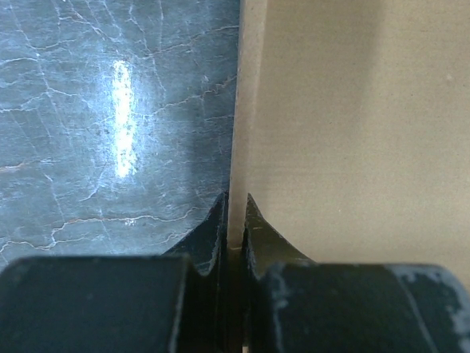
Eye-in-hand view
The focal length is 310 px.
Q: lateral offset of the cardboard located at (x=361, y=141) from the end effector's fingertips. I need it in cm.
right 6.1

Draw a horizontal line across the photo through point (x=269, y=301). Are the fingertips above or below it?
above

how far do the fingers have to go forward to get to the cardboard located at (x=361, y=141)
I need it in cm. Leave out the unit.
2.4

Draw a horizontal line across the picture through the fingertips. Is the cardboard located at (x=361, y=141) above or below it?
above

